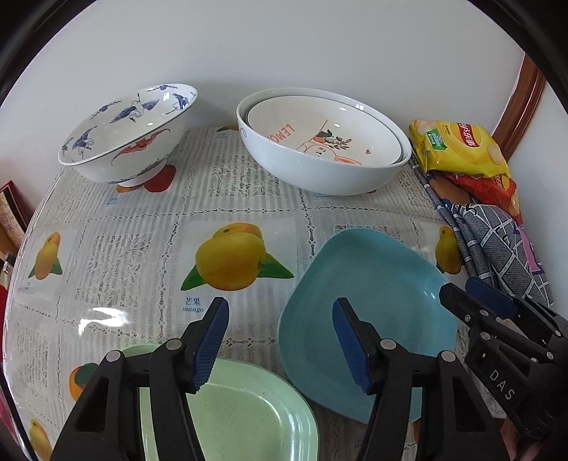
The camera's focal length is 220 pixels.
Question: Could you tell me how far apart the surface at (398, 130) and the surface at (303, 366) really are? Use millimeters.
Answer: About 273 mm

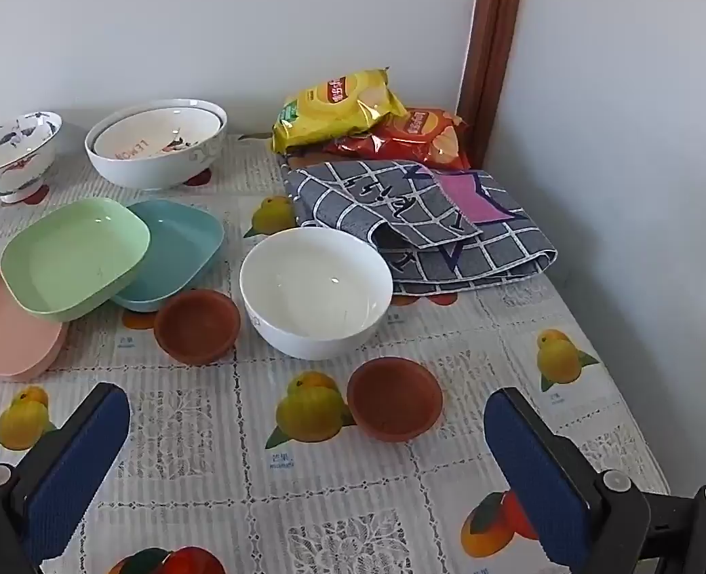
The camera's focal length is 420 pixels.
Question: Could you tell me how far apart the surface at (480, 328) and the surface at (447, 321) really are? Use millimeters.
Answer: About 34 mm

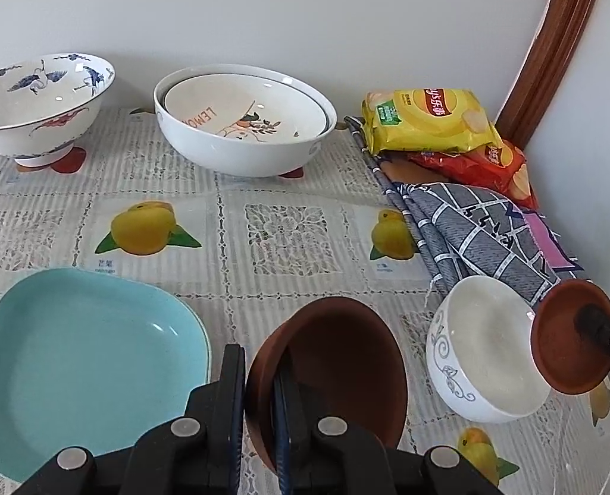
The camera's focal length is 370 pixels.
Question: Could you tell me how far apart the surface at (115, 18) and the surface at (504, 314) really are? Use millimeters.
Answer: About 528 mm

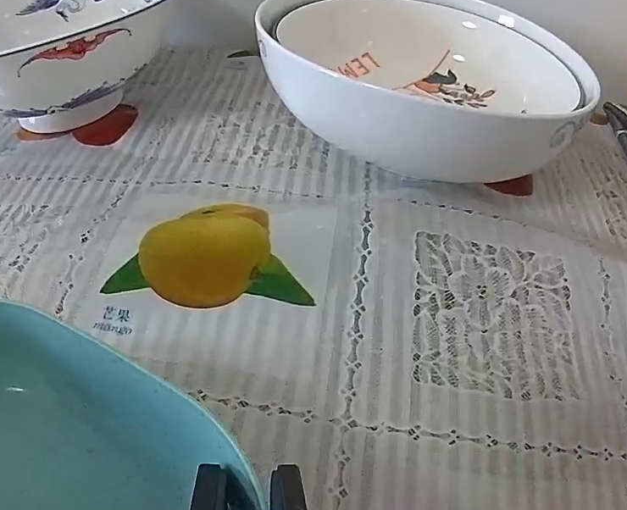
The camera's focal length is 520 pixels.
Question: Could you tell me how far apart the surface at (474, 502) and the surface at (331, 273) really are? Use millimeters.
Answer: About 111 mm

